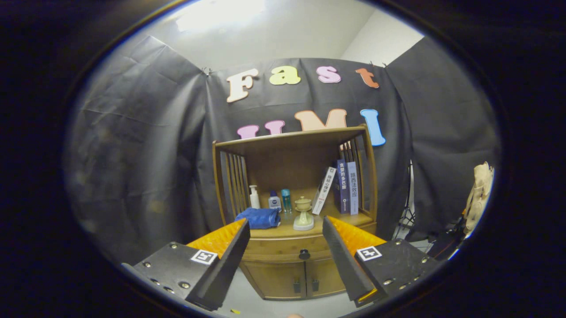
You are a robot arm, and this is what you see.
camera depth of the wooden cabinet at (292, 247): 415mm
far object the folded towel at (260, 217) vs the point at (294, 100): the point at (294, 100)
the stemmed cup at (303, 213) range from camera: 504mm
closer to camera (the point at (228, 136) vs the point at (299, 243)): the point at (299, 243)
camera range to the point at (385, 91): 846mm
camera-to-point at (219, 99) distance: 904mm
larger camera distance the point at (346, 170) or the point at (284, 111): the point at (284, 111)
